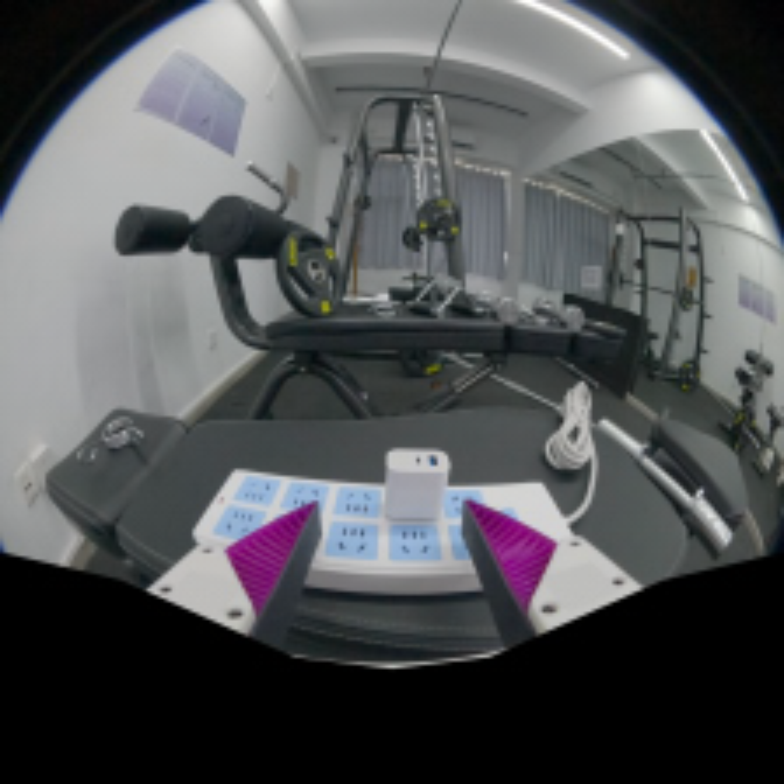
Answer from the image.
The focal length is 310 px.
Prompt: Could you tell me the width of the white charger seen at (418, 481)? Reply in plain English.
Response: The white charger seen at (418, 481) is roughly 4.2 cm across.

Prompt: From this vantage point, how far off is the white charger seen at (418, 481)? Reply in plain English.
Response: Relative to the camera, the white charger seen at (418, 481) sits at a depth of 20.7 cm.

